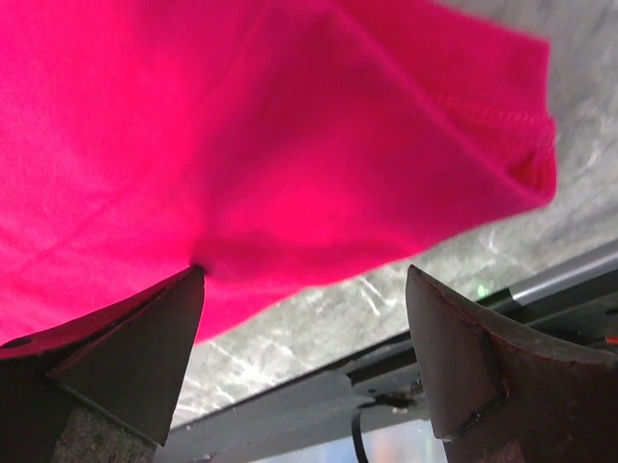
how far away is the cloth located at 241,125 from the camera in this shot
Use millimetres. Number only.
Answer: 102
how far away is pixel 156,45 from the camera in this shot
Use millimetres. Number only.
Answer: 90
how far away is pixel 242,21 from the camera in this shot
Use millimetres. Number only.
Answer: 83
